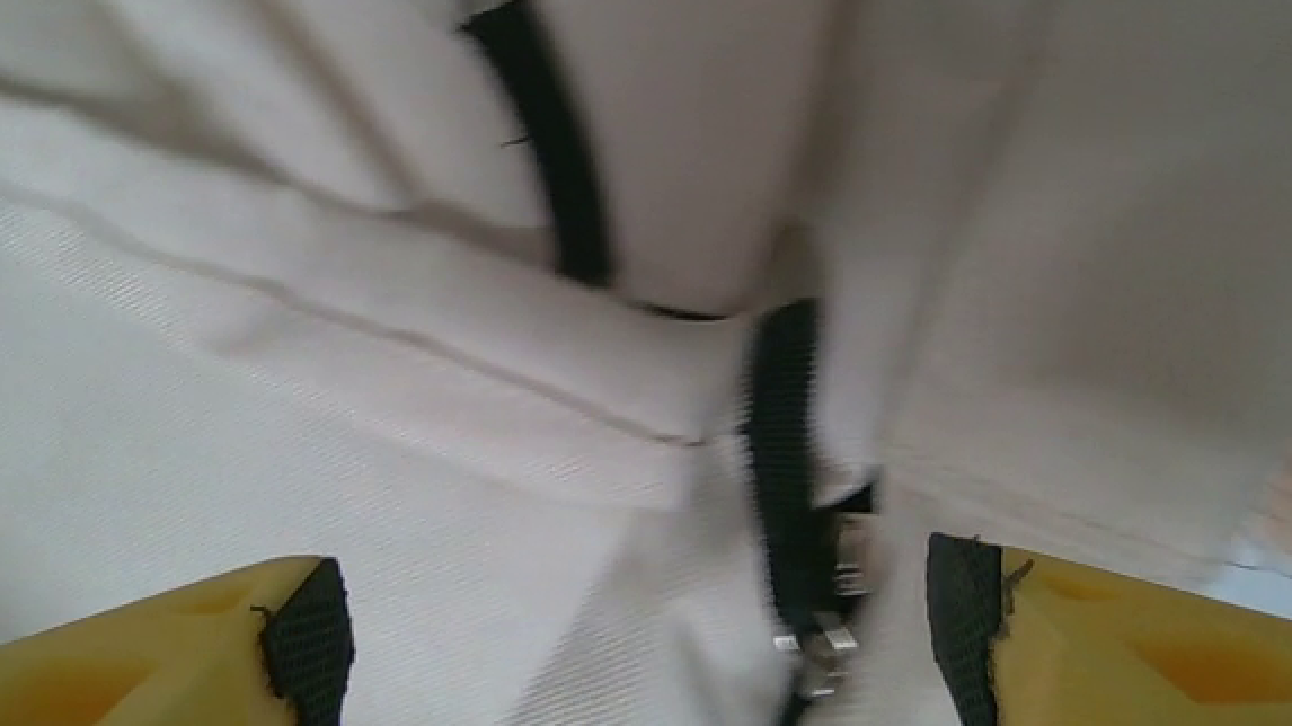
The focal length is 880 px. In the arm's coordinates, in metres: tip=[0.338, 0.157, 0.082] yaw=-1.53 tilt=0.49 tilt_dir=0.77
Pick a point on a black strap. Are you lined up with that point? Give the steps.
Black strap: at (815, 600)
Where the gripper would land: (738, 467)
Gap right in the image ≈ 0.012 m
Gap up in the image ≈ -0.022 m
Image right, in the arm's axes = (cos(yaw), sin(yaw)) = (cos(-1.53), sin(-1.53)) = (0.041, -0.999)
Image up, in the arm's axes = (-sin(yaw), cos(yaw)) = (0.999, 0.041)
Move = gap right × image right + gap up × image up = 0.012 × (0.041, -0.999) + (-0.022) × (0.999, 0.041) = (-0.021, -0.013) m
Target = tip + move = (0.338, 0.157) + (-0.021, -0.013) = (0.317, 0.144) m
Distance to move = √((-0.021)² + (-0.013)²) = 0.025 m
Lined up (within 0.02 m)? 0.025 ≥ 0.02, so no
